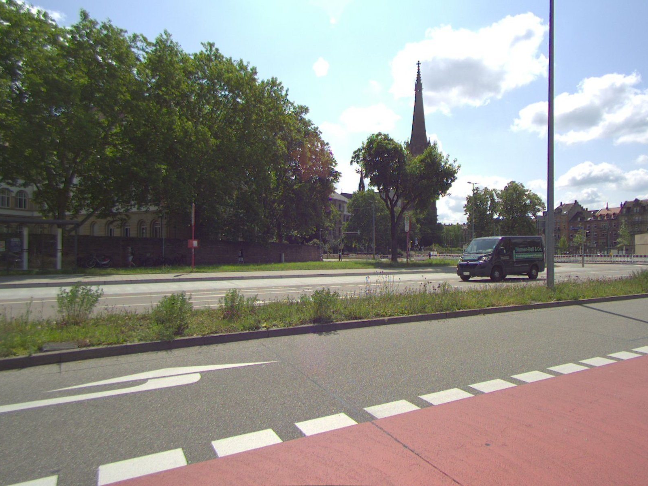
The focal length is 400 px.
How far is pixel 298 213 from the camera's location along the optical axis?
4387cm

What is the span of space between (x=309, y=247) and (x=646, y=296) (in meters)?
46.0

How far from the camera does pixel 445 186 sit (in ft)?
109

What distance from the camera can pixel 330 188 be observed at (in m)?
46.3

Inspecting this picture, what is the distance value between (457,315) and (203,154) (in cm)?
2958

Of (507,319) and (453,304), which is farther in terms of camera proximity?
(453,304)

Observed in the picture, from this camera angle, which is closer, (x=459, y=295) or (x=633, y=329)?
(x=633, y=329)

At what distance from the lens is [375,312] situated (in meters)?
7.72

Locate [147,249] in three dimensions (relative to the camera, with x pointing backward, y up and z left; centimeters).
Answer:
(-3263, -49, 1441)

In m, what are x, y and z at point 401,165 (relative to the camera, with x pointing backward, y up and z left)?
(-34.19, 6.41, -6.67)

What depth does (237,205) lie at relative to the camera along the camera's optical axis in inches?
1859

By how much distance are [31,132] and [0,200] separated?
4989 centimetres

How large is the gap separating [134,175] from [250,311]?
87.6ft

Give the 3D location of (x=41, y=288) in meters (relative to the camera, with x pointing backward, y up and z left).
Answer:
(-14.64, -1.62, 10.29)

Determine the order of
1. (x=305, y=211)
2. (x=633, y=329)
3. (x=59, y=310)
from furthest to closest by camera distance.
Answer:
(x=305, y=211) → (x=633, y=329) → (x=59, y=310)

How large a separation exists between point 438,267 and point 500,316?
18614 millimetres

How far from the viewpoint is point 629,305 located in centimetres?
991

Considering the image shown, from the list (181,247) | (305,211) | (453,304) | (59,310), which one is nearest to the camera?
(59,310)

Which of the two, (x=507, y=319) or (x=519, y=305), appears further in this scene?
(x=519, y=305)

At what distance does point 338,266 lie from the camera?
25.3m

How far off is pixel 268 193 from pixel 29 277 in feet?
130

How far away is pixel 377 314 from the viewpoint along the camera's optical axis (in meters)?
7.81

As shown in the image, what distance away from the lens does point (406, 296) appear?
8581 mm
